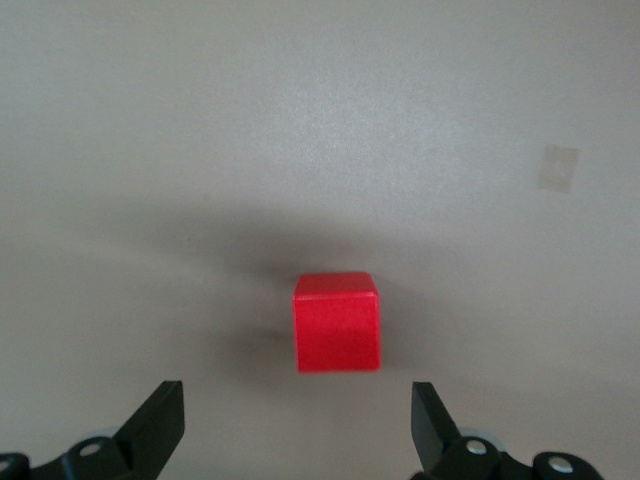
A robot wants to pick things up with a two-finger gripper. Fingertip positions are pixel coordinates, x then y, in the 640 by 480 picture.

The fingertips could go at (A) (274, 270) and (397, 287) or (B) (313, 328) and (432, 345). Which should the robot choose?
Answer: A

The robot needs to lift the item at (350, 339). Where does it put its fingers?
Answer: [[280, 316], [389, 313]]

